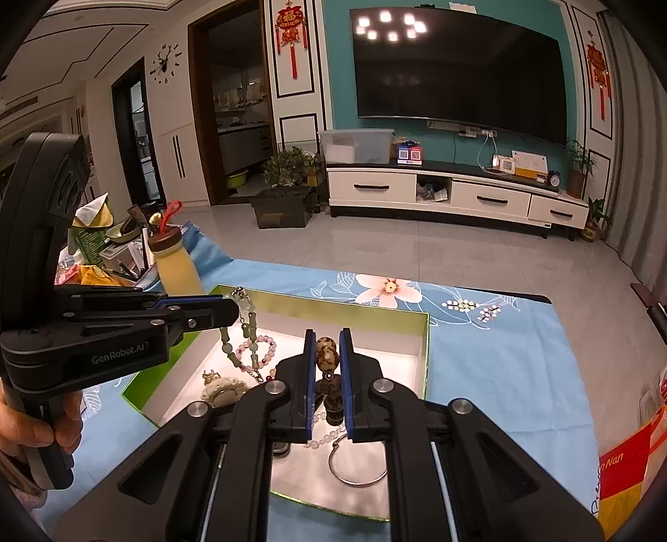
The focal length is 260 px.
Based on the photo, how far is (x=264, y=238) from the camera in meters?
1.676

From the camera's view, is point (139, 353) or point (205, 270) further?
point (205, 270)

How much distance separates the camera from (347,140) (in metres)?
1.516

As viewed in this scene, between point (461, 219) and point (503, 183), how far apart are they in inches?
16.13

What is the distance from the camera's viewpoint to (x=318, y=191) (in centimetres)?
189.5

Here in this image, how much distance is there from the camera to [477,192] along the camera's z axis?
4.634ft

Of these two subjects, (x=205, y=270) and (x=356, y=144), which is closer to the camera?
(x=205, y=270)

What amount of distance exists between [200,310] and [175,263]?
0.941 ft

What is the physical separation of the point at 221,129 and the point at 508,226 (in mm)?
3043

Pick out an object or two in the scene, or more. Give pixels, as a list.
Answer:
- pale green strand (245,326)

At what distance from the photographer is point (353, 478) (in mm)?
176

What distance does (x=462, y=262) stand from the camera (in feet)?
4.098

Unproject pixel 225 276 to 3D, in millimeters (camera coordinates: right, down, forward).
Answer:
(-205, 10, 478)

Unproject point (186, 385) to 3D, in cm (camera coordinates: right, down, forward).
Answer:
(-18.2, 14.6, 26.7)

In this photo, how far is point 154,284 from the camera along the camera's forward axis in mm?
378

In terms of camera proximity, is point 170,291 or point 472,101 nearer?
point 170,291

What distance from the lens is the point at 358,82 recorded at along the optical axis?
1.457 meters

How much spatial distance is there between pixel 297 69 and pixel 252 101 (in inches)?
87.34
